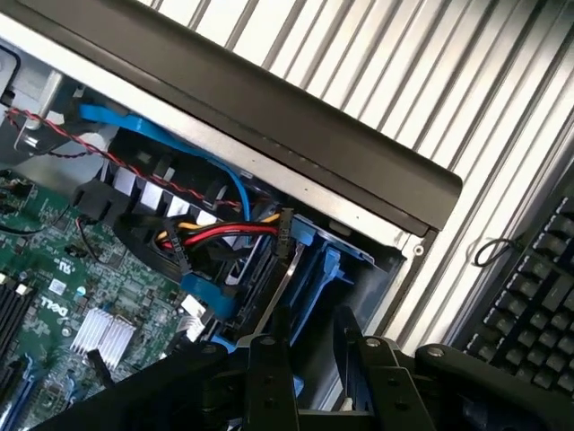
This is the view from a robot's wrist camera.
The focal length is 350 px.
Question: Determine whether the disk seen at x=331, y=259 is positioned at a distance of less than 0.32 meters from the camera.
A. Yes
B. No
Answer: A

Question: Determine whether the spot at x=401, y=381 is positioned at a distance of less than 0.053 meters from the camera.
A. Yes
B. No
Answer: B

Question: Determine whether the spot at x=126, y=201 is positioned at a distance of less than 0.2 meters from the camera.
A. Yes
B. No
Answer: B

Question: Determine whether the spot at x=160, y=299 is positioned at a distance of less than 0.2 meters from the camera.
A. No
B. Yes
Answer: A

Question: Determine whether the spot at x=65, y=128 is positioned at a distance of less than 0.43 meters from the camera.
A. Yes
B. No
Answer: A

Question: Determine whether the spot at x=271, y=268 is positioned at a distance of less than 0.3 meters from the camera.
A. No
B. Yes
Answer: B

